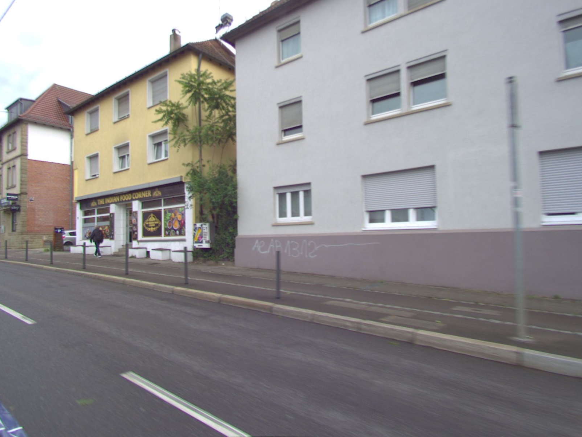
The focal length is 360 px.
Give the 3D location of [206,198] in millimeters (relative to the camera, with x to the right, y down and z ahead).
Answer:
(-3180, -744, 13517)

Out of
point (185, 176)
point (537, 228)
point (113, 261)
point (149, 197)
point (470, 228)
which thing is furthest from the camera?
point (149, 197)

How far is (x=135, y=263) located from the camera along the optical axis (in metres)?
15.9

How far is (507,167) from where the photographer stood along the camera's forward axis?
8965 millimetres

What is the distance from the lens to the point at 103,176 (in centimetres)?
2079

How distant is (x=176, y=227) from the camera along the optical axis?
16.9 metres

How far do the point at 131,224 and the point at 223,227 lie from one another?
8421 millimetres

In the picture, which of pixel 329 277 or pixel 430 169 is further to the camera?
pixel 329 277

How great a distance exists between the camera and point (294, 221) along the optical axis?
42.2 feet

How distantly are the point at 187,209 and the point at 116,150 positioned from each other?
29.5 ft

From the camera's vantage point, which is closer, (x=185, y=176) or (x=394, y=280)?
(x=394, y=280)

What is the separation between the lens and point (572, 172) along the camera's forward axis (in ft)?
27.5

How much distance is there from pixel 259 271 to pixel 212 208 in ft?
13.3

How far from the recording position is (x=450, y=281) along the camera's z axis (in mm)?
9514

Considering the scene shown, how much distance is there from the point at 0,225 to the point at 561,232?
43.3m

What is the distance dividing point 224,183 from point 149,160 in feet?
20.5

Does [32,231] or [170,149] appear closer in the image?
[170,149]

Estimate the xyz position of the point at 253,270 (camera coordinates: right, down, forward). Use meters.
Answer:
(-1.38, 1.86, 13.28)

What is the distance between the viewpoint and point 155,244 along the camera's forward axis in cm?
1757

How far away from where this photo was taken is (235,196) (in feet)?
44.4

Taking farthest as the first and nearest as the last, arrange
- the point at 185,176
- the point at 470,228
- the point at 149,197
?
the point at 149,197 → the point at 185,176 → the point at 470,228

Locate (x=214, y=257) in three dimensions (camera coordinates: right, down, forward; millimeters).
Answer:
(-3225, 1602, 15221)

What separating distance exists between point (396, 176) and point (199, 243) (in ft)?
27.8
